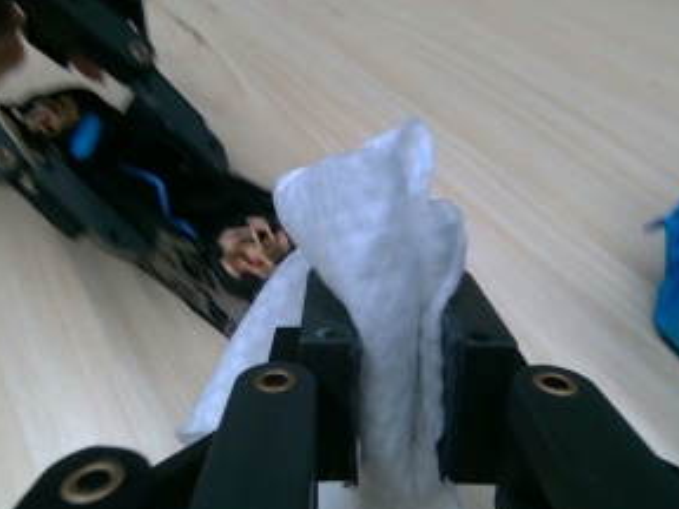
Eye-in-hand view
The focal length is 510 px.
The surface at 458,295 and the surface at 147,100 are 12 cm apart.
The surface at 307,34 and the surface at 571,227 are 20 cm apart.
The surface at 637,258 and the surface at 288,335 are 16 cm apart.
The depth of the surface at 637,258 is 19 cm.
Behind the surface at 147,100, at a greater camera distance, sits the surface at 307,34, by 15 cm.
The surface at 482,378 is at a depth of 7 cm.
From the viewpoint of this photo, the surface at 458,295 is 9 cm away.
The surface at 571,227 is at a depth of 21 cm.
